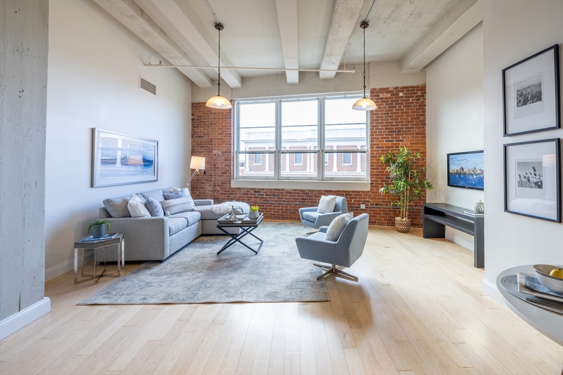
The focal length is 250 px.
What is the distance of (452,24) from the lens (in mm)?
3906

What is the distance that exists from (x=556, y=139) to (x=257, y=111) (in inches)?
230

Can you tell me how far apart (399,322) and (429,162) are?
4.47 m

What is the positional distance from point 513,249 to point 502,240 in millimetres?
152

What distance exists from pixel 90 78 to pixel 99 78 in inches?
6.8

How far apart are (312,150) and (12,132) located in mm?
5347

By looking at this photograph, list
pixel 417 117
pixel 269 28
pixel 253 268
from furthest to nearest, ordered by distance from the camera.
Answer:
pixel 417 117, pixel 269 28, pixel 253 268

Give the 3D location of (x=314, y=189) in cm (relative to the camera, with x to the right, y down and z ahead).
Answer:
(84, 4, 633)

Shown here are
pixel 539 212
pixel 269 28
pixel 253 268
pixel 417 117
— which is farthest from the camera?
pixel 417 117

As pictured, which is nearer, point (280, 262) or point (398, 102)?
point (280, 262)

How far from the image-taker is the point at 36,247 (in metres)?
2.28

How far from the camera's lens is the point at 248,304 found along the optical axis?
251 centimetres

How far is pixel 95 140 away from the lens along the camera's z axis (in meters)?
3.75

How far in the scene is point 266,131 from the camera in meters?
6.74

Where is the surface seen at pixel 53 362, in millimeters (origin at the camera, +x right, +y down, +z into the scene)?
(-1585, 1216, 1734)

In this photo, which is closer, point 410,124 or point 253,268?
point 253,268

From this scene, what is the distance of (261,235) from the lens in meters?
5.10

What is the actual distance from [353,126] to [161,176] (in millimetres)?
4722

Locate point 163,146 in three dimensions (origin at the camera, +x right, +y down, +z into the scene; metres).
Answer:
(-2.68, -0.94, 5.68)

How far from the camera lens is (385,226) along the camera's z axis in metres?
5.95

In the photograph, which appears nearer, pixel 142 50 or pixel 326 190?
pixel 142 50

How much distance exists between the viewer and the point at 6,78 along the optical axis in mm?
2010

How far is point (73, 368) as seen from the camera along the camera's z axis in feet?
5.51
